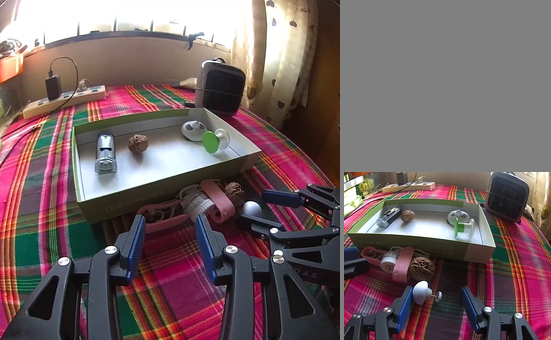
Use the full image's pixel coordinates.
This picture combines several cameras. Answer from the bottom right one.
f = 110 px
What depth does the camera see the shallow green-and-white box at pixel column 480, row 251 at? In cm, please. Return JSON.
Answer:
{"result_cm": 13.9}
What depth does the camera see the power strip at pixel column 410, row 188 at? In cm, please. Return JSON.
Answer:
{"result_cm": 38.9}
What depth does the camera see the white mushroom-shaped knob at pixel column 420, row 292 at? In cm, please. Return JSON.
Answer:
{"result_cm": 9.9}
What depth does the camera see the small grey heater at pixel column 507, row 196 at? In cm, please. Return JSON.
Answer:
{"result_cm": 22.1}
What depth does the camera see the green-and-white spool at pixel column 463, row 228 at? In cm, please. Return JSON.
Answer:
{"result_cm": 17.5}
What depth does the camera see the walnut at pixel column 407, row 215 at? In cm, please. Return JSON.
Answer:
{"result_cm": 19.6}
